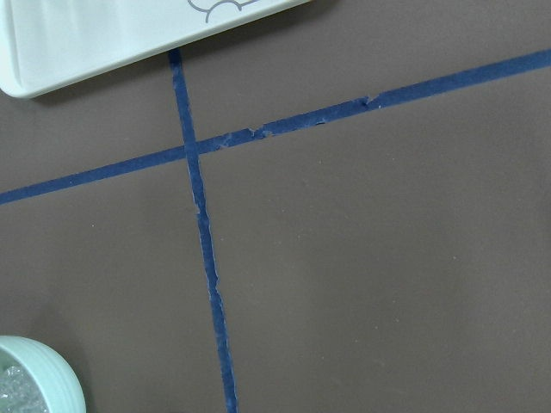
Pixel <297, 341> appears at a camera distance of 272mm.
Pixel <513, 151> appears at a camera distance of 234mm.
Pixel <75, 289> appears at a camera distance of 329mm.
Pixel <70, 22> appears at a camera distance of 328mm.
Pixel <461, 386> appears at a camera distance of 242mm.
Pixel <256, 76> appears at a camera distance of 281mm.
